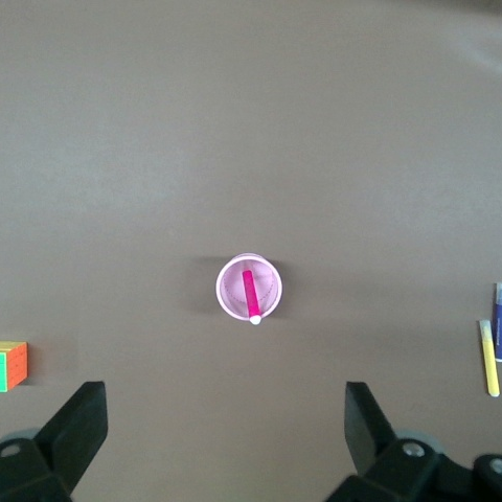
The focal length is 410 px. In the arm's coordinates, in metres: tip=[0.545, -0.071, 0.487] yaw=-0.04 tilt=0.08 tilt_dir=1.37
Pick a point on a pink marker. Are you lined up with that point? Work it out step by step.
Pink marker: at (250, 288)
Going straight down, the gripper lands at: (242, 291)
Gap right in the picture ≈ 0.013 m
Gap up in the picture ≈ 0.012 m
Picture right, in the arm's axes = (cos(yaw), sin(yaw)) = (cos(-0.04), sin(-0.04)) = (0.999, -0.040)
Picture up, in the arm's axes = (-sin(yaw), cos(yaw)) = (0.040, 0.999)
Move = gap right · picture right + gap up · picture up = 0.013 · (0.999, -0.040) + 0.012 · (0.040, 0.999) = (0.013, 0.011) m
Goal = tip + move = (0.545, -0.071) + (0.013, 0.011) = (0.558, -0.060) m
Distance to move = √(0.013² + 0.011²) = 0.017 m
Lined up (within 0.02 m)? 0.017 < 0.02, so yes
